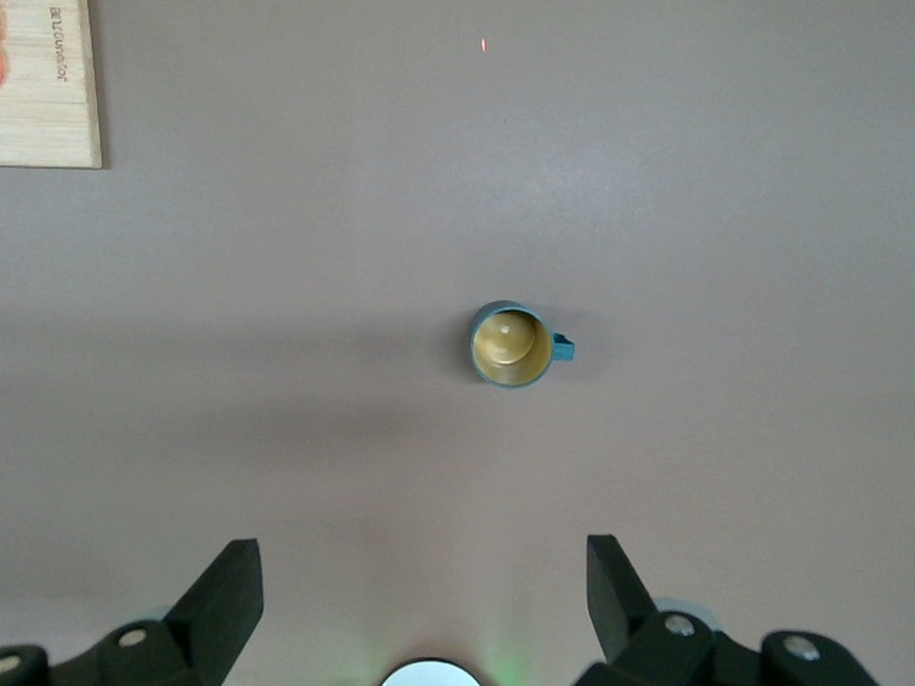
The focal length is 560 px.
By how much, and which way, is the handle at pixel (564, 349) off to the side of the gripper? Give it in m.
Right by 0.120 meters.

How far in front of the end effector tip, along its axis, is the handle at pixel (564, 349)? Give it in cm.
About 40.6 centimeters.

